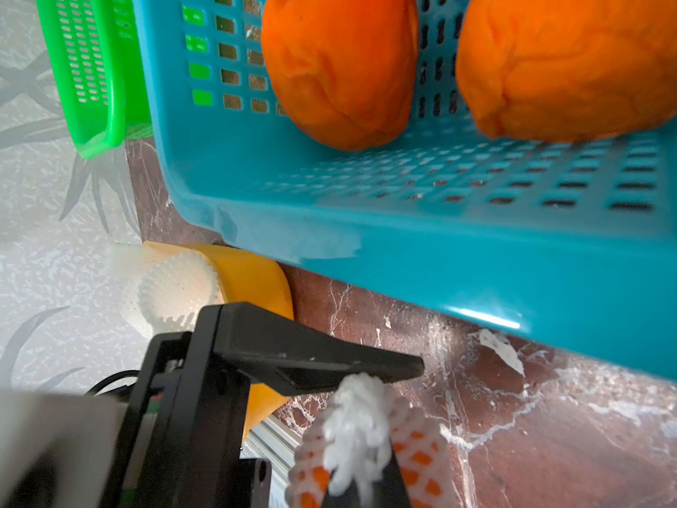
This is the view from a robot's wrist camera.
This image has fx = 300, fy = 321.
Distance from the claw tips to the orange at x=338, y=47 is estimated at 12.8 cm.
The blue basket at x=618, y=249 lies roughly 8.4 cm from the fingertips.
